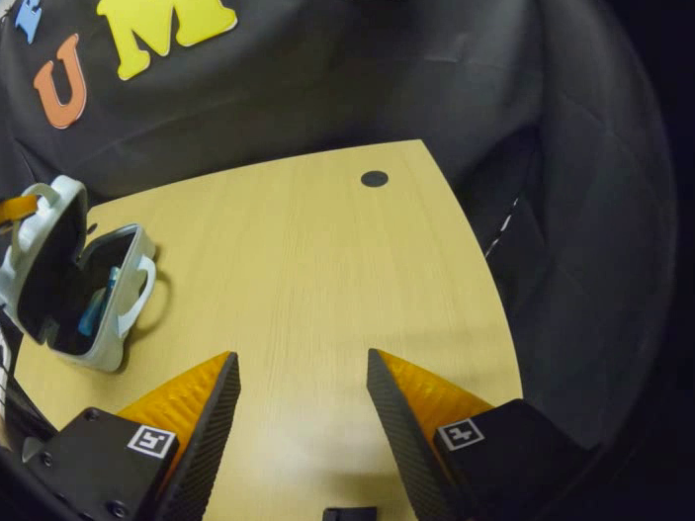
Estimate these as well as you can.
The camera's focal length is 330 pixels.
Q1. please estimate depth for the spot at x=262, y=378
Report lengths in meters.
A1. 0.370 m

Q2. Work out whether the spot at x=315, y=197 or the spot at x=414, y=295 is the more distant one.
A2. The spot at x=315, y=197

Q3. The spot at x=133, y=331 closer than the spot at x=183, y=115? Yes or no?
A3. Yes

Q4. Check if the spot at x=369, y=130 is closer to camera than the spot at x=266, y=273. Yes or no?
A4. No

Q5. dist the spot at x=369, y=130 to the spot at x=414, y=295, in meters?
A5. 0.471 m

